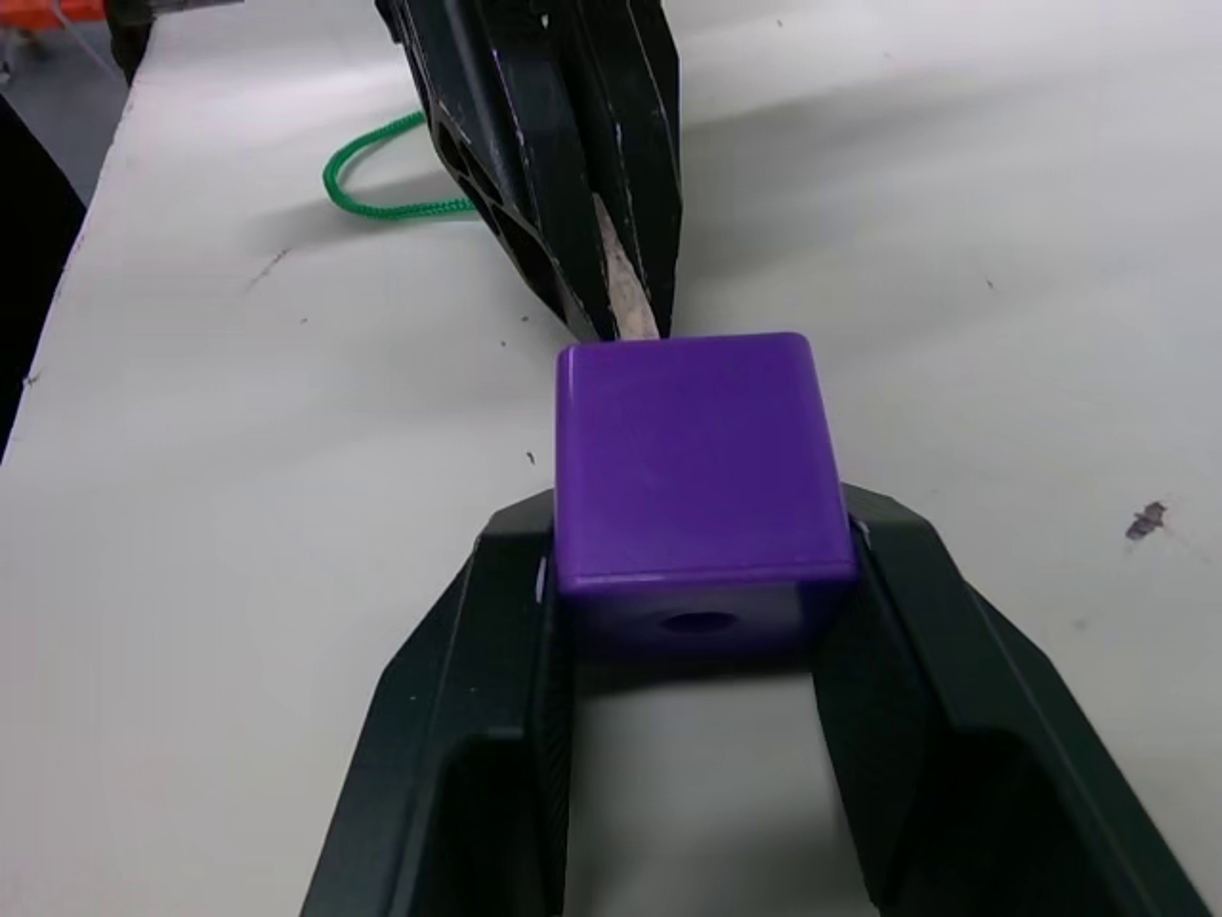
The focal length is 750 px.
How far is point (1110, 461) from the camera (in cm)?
10.9
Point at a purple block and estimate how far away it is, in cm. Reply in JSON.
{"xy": [697, 488], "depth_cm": 7.3}
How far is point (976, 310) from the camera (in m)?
0.128
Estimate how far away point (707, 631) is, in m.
0.079
